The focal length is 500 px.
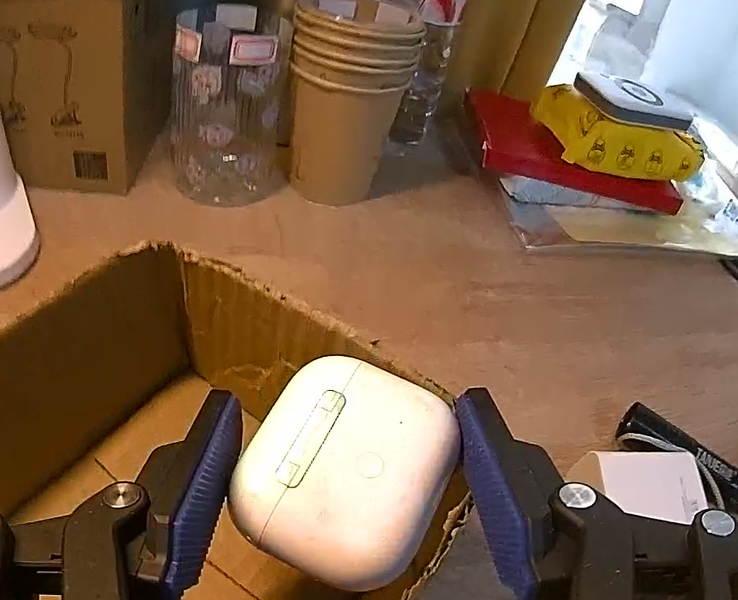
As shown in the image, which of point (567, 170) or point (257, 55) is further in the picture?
point (567, 170)

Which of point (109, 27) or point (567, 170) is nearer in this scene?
point (109, 27)

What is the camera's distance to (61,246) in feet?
0.746

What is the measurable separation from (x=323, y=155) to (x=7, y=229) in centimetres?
17.9

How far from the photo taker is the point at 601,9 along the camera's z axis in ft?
5.535

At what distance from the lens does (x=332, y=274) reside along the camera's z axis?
10.12 inches

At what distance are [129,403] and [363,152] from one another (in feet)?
0.600

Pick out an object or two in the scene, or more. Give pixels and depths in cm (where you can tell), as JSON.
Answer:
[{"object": "black cylinder", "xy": [700, 464], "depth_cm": 18.3}, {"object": "white charger block", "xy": [651, 488], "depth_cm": 16.5}, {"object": "glass jar", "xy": [229, 111]}, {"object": "white earbud case", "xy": [347, 476], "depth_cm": 9.8}]

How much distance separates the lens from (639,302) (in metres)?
0.292

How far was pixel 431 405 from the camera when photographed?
111mm

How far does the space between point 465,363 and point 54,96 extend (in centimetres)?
25.4

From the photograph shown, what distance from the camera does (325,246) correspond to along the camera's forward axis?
0.891 feet

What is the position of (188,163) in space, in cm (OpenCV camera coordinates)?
(-9.8, -7.4, 25.4)

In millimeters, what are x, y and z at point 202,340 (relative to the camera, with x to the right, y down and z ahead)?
(-61, 15, 177)

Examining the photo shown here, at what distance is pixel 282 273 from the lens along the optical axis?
0.823 feet

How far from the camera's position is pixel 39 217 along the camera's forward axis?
23.7cm

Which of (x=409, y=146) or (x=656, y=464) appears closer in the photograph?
(x=656, y=464)

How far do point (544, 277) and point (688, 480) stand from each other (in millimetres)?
153
